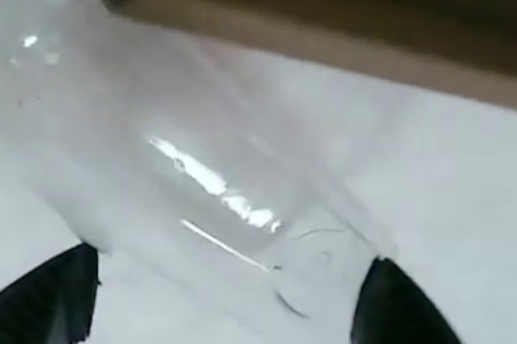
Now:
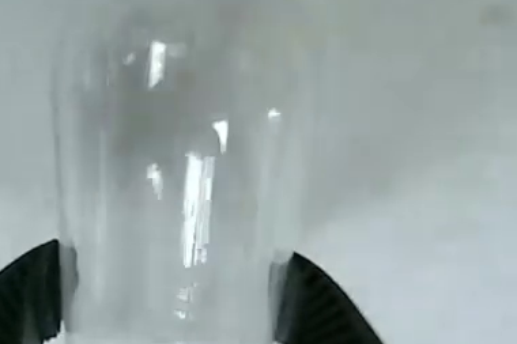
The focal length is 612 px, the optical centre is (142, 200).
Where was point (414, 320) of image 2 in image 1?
out of view
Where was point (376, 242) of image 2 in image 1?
out of view
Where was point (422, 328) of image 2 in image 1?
out of view
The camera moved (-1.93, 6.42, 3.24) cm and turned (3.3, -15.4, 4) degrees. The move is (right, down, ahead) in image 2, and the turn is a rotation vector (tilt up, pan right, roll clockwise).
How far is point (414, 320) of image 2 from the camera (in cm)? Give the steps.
Match in image 1: out of view, so can't triangulate
Estimated depth ≈ 16.3 cm
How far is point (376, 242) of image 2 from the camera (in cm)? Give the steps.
Match in image 1: out of view, so can't triangulate
Estimated depth ≈ 15.4 cm
